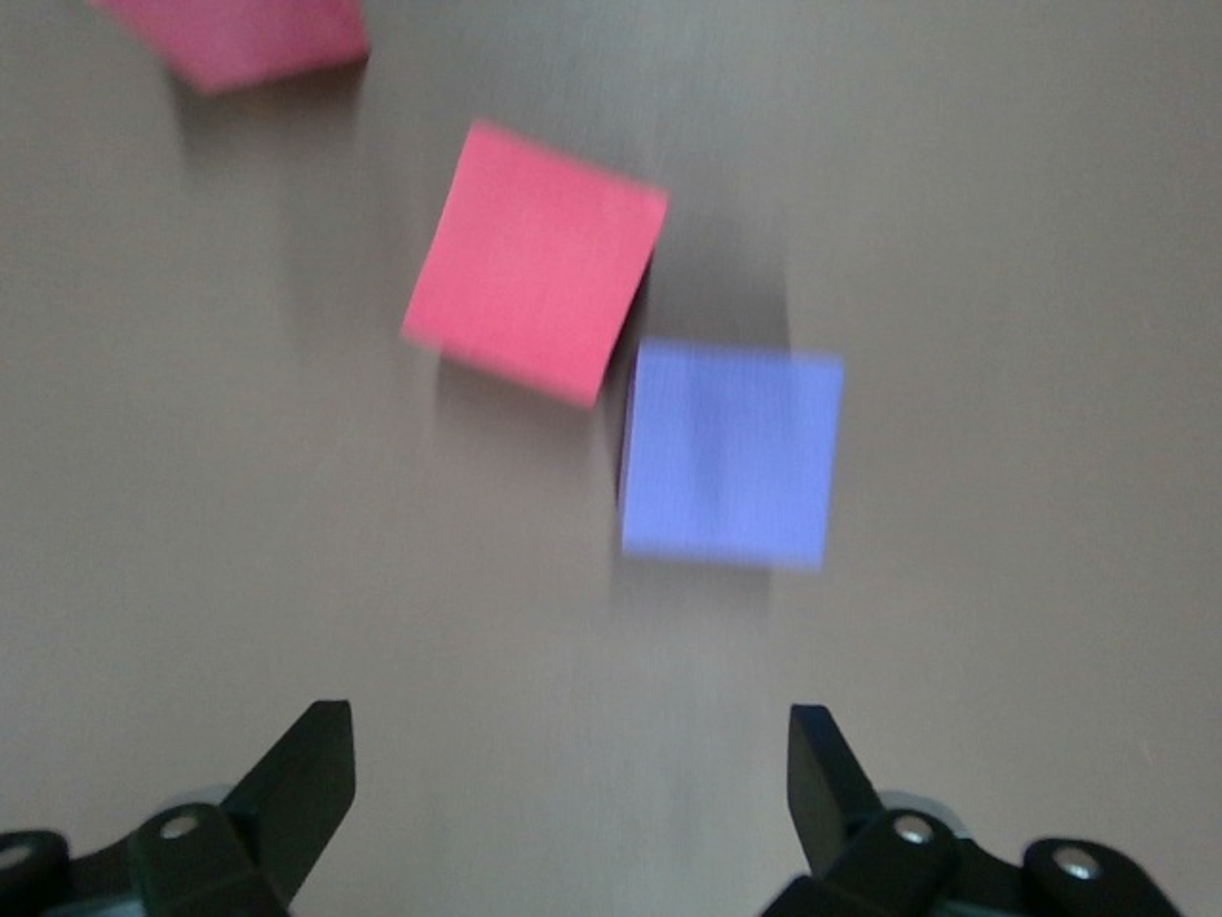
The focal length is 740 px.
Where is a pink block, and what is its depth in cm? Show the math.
Location: (545, 239)
Edges: (492, 371), (573, 159)
Size in pixels = √((573 - 492)² + (371 - 159)²) = 227 px
True size ≈ 6.4 cm
Depth = focal length · true size / size in pixels = 740 · 6.4 / 227 = 20.9 cm
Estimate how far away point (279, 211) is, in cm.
26.4
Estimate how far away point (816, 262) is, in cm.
27.0
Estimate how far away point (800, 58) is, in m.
0.262
